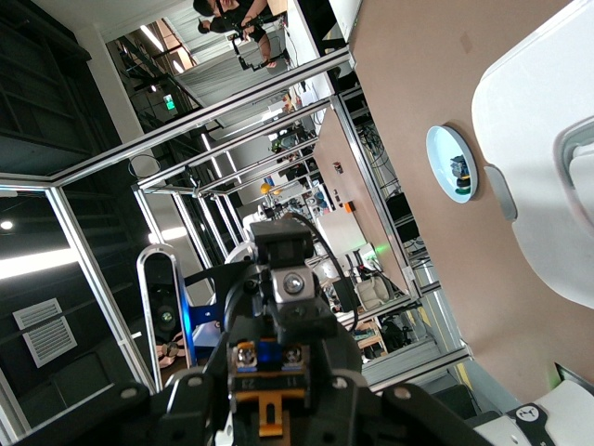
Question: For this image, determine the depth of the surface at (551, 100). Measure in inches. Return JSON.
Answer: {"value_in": 10.4}

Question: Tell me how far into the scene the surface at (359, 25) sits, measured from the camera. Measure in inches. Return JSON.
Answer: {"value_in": 40.9}

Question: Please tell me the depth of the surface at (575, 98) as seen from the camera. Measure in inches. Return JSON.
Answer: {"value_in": 9.6}

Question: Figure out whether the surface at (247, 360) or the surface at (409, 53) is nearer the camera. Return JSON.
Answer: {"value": "surface at (247, 360)"}

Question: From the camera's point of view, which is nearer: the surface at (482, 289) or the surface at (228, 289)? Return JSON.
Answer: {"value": "surface at (228, 289)"}

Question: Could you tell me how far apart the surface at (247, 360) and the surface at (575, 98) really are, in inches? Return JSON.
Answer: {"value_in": 10.8}

